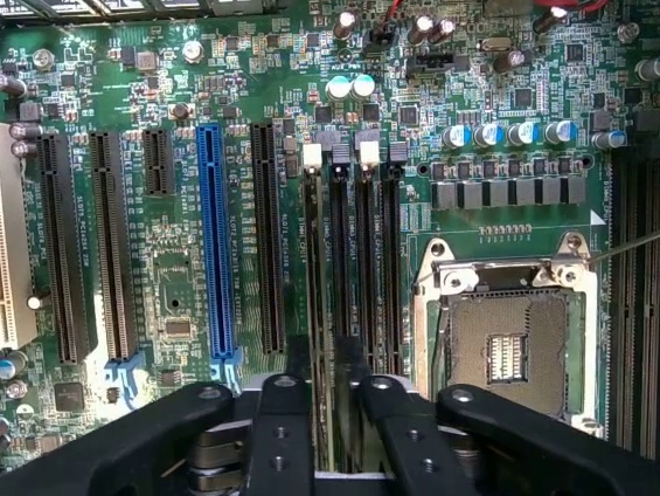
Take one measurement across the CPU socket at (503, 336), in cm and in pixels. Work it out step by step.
True size ≈ 7.7 cm
Opposite edges: (414, 339), (597, 333)
Size in the image = sqrt((597 - 414)^2 + (339 - 333)^2) = 183 px
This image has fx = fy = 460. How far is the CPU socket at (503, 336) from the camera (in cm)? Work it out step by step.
Distance = focal length * true size / size in the image = 460 * 7.7 / 183 = 19.4 cm
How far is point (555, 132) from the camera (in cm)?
17.7
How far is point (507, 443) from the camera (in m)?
0.09
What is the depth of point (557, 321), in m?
0.19
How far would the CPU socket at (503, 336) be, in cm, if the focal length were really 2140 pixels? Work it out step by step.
Distance = focal length * true size / size in the image = 2140 * 7.7 / 183 = 90.0 cm
